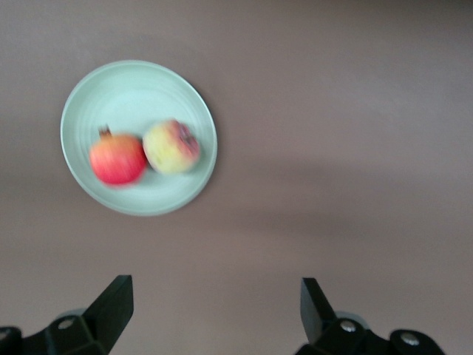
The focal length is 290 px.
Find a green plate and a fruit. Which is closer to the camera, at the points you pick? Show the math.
Green plate: pixel (127, 95), depth ≈ 42.3 cm
Fruit: pixel (171, 147), depth ≈ 38.2 cm
Comparison: 38.2 < 42.3
Closer: fruit
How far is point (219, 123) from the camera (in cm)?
44.7
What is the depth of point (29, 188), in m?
0.454
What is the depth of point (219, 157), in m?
0.461
